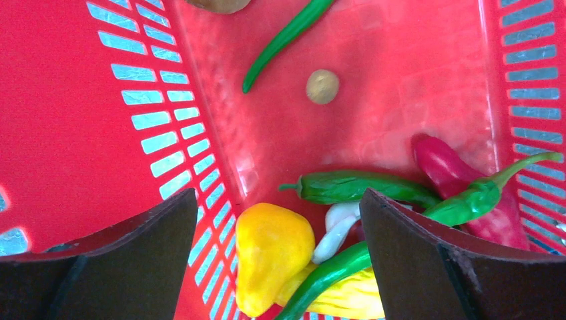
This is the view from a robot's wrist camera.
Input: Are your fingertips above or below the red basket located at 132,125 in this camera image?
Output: below
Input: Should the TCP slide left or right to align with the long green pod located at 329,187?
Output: right
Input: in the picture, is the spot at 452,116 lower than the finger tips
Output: no
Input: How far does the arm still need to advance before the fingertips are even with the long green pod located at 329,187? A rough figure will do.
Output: 6 centimeters
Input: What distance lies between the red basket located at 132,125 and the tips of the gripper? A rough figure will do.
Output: 9 centimeters
